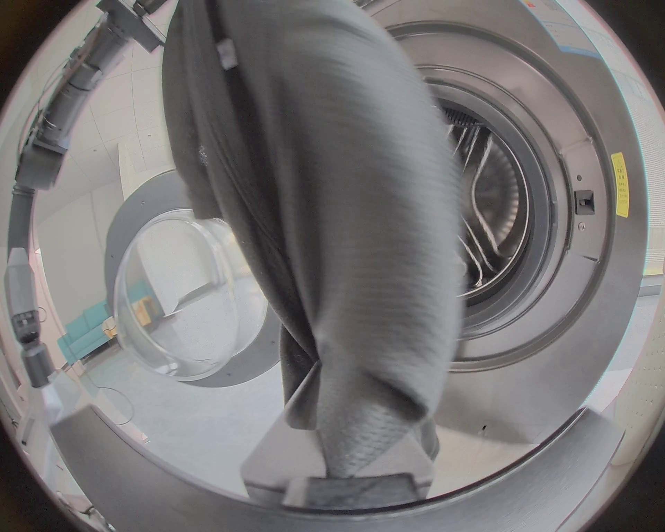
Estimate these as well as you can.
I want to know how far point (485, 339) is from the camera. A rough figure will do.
18 cm or so.

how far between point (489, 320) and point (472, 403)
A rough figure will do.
Approximately 19 cm.

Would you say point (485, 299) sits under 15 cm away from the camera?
no

